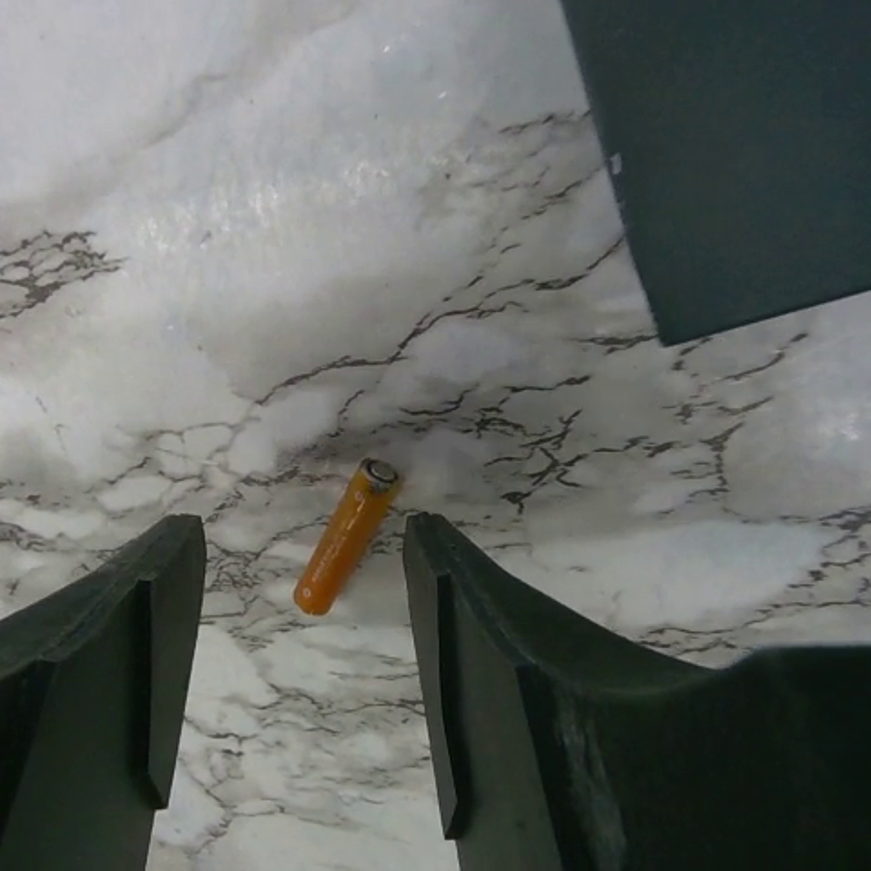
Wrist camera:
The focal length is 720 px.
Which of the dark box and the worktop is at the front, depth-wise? Looks like the dark box.
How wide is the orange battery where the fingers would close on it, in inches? I'd estimate 0.4 in.
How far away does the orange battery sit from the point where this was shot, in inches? I'd estimate 6.5 in.
